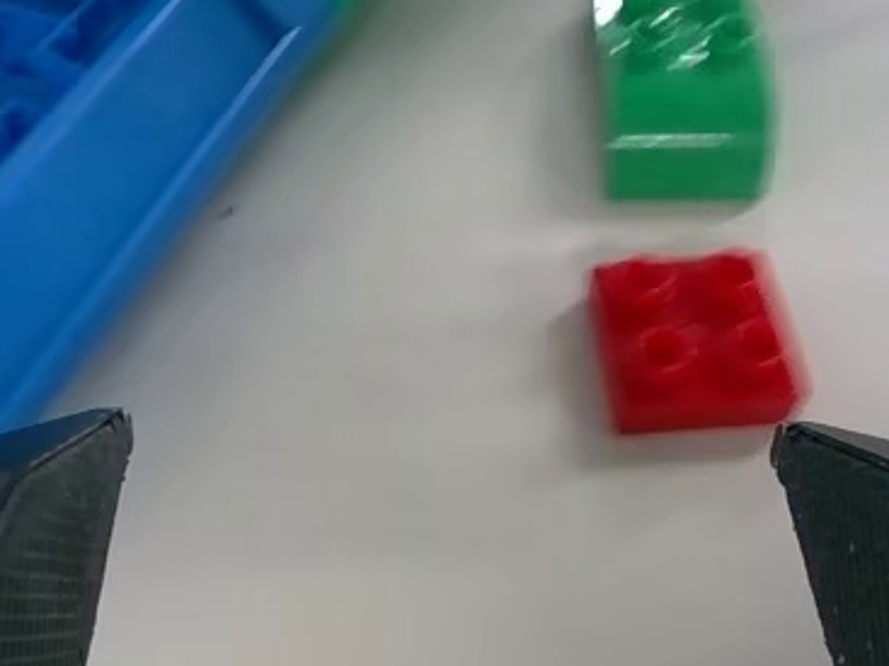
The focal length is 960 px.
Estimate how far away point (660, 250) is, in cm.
19.4
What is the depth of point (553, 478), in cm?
16.7
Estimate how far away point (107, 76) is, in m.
0.167
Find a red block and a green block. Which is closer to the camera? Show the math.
Red block: at (696, 349), depth ≈ 16.3 cm
Green block: at (681, 52), depth ≈ 19.9 cm
Compare the depths: 16.3 < 19.9
Answer: red block
